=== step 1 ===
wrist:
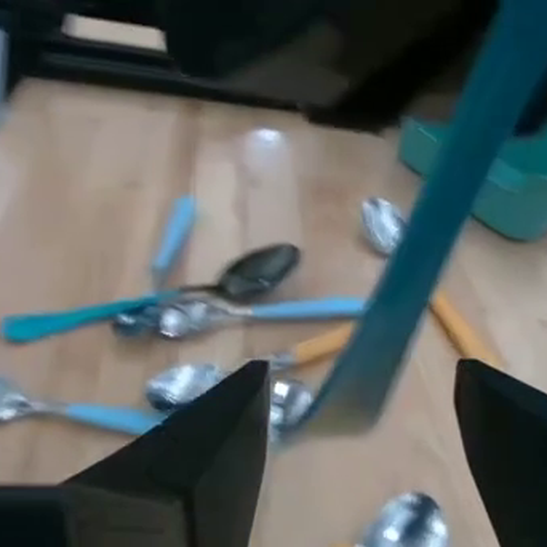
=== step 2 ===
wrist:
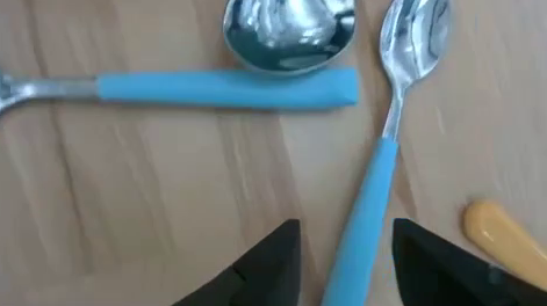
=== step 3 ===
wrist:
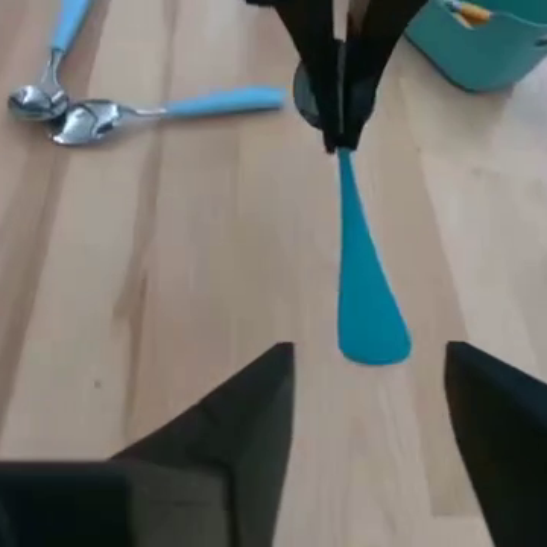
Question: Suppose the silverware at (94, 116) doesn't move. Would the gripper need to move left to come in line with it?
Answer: Yes.

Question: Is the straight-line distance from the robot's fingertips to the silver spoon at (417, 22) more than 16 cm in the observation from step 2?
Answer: No.

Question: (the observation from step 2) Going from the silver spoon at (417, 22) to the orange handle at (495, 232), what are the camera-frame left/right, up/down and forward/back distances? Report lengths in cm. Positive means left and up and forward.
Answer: -3.6, -8.5, +1.0

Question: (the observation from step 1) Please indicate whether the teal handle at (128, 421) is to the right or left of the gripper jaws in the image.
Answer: left

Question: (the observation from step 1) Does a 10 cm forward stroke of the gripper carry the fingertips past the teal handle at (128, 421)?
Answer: No.

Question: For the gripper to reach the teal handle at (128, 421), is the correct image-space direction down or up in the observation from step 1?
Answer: down

